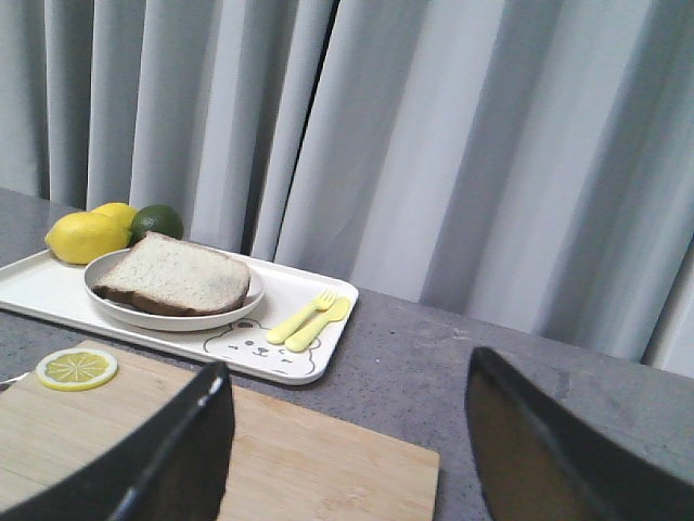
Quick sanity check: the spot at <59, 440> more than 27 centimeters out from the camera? yes
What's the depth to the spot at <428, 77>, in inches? 27.3 inches
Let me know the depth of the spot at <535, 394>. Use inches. 3.6 inches
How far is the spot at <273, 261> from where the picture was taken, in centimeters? 81.6 centimeters
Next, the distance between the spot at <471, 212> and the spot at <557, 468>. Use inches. 26.6 inches
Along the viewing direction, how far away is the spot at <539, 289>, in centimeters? 72.8 centimeters
